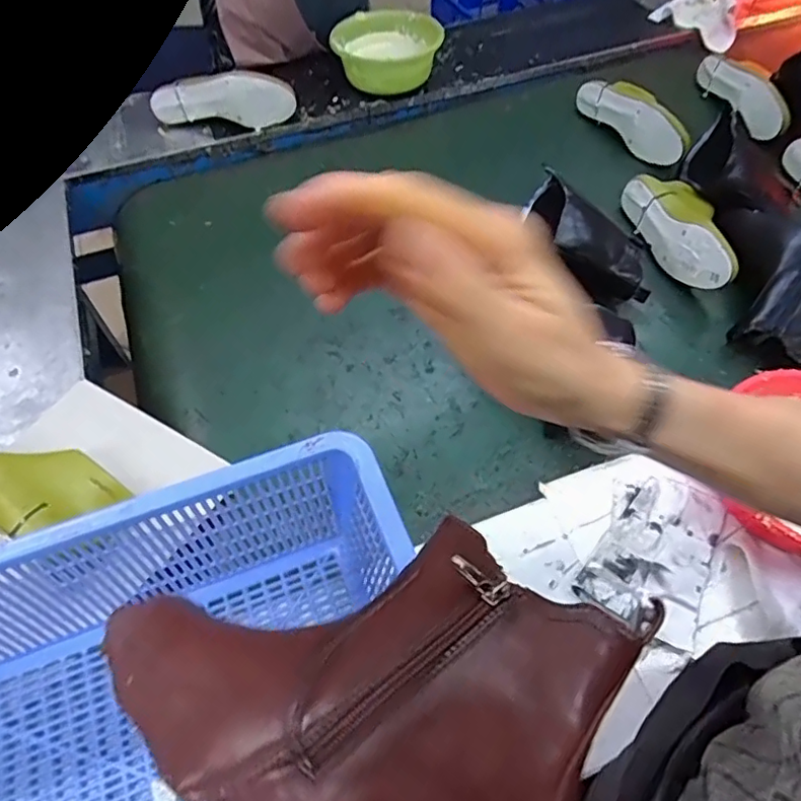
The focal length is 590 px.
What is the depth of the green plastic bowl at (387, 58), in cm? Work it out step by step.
Edges: (329, 39), (444, 39)
Physical span ≈ 20.5 cm
Span in pixels = 444 - 329 = 115 px
Depth = focal length × physical span / span in pixels = 590 × 20.5 / 115 = 105.2 cm
